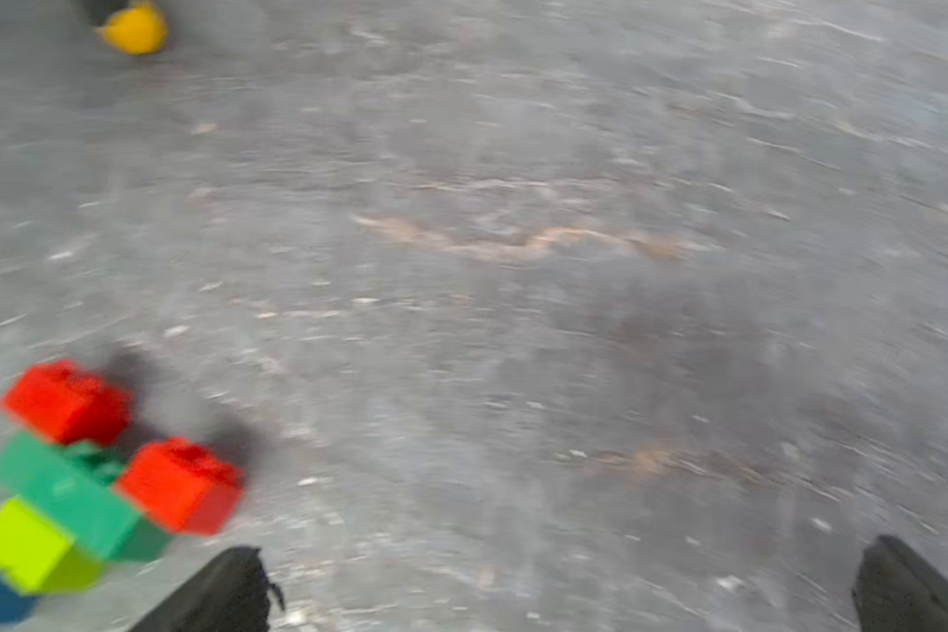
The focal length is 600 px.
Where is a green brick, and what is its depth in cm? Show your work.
Position in the image: (61, 481)
Endpoints: (12, 438), (161, 552)
Size in pixels = sqrt((161 - 12)^2 + (552 - 438)^2) = 188 px
Actual size: about 7.1 cm
Distance from the camera = focal length * actual size / size in pixels = 600 * 7.1 / 188 = 22.7 cm
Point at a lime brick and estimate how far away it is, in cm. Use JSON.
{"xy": [20, 544], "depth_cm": 22.1}
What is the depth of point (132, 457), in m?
0.264
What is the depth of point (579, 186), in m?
0.328
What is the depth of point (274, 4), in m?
0.378
